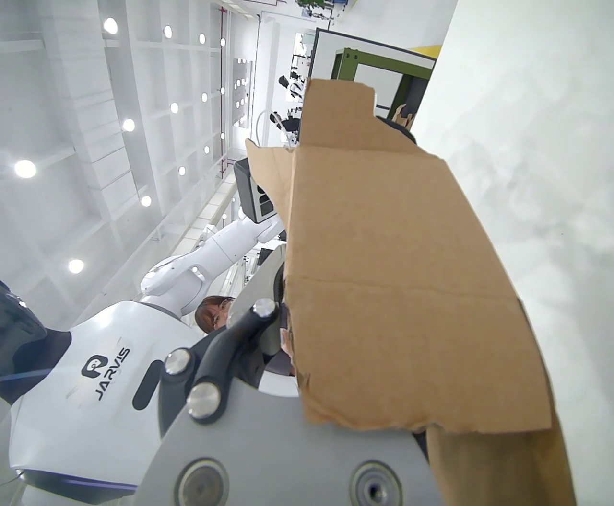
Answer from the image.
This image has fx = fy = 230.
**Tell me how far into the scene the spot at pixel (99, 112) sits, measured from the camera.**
Approximately 3.55 m

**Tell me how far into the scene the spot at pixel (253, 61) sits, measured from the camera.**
Approximately 5.87 m

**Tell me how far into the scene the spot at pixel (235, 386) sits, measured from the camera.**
Approximately 0.06 m

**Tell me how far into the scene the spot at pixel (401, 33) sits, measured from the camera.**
Approximately 1.89 m

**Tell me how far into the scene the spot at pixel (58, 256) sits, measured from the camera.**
Approximately 3.35 m

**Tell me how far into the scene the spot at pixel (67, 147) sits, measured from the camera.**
Approximately 3.37 m

